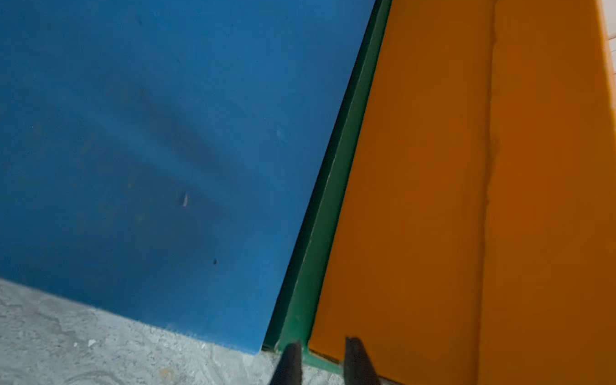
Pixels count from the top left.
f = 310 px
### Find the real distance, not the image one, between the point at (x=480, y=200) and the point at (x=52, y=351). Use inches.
9.1 in

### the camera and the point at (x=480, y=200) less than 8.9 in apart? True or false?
True

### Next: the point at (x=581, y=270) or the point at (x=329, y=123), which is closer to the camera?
The point at (x=581, y=270)

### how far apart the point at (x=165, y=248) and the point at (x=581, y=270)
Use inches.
5.2 in

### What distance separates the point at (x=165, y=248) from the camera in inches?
4.4 in

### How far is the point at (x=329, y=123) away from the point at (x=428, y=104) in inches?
2.2 in

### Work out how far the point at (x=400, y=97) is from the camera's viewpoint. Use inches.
6.9 in

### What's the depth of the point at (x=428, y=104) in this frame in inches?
6.2 in

